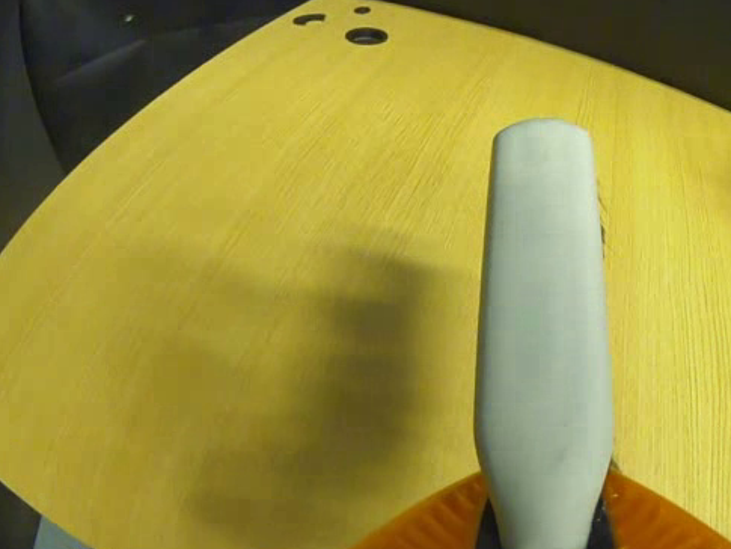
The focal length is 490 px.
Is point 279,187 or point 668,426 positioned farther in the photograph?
point 279,187

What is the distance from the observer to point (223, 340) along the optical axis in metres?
0.29

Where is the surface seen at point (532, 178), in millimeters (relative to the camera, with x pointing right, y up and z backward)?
(48, 32, -132)

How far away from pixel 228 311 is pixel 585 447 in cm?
25.0

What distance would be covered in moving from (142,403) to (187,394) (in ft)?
0.11

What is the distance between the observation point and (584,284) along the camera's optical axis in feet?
0.38

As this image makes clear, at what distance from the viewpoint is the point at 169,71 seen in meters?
0.57

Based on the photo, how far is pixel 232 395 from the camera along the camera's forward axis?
270 millimetres

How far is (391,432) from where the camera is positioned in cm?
25.6

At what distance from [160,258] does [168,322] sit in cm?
5.8

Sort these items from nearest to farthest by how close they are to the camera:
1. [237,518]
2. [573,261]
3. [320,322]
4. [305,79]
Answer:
1. [573,261]
2. [237,518]
3. [320,322]
4. [305,79]

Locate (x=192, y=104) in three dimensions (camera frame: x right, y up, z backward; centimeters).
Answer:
(-18.9, 18.2, -44.1)

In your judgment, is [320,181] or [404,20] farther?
[404,20]

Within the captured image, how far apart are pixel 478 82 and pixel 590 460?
481 mm

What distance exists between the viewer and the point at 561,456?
0.10m

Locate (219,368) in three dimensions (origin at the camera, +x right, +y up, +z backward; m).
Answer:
(-0.092, -0.063, -0.280)

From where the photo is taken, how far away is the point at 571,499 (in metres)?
0.10

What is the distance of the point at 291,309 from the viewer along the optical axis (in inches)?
12.01

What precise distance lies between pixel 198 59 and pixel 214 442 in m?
0.58

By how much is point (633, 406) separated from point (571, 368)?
20.4 centimetres

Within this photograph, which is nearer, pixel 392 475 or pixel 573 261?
pixel 573 261

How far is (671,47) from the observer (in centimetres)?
44.9

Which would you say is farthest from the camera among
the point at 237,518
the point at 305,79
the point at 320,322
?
the point at 305,79
